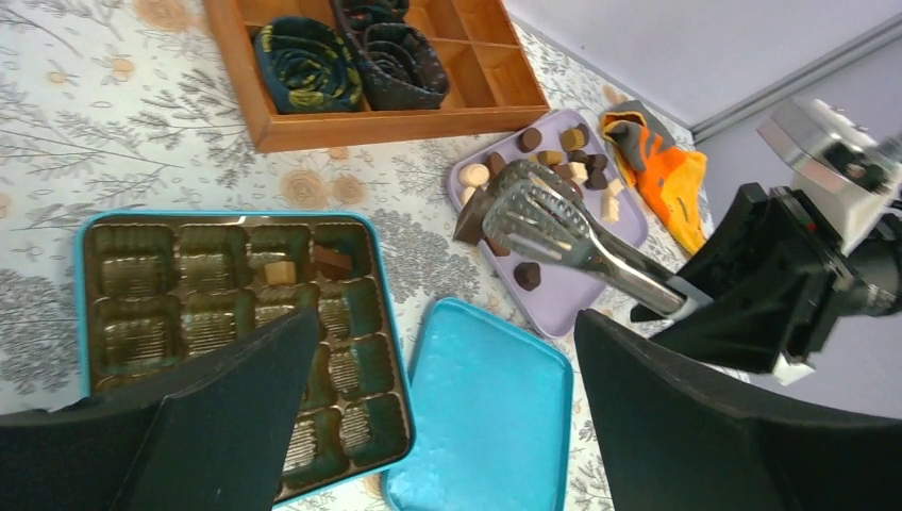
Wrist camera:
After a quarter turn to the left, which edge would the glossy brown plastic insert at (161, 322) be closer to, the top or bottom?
bottom

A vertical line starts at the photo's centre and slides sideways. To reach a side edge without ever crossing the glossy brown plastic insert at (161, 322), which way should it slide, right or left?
right

